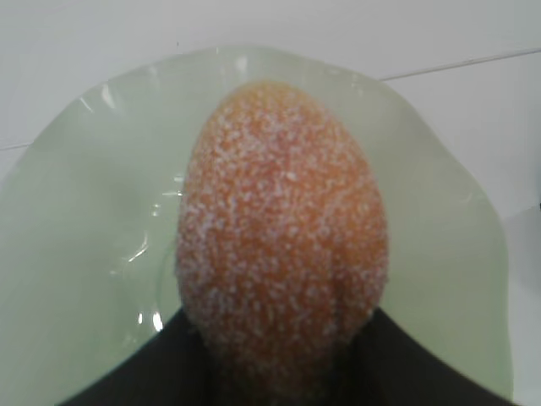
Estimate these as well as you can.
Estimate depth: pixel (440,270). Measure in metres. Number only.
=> 0.20
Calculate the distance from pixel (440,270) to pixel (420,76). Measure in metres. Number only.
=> 0.12
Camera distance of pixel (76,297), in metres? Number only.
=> 0.19
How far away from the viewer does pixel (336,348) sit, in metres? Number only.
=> 0.08
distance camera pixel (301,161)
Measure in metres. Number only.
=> 0.08
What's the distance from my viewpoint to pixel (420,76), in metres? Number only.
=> 0.26
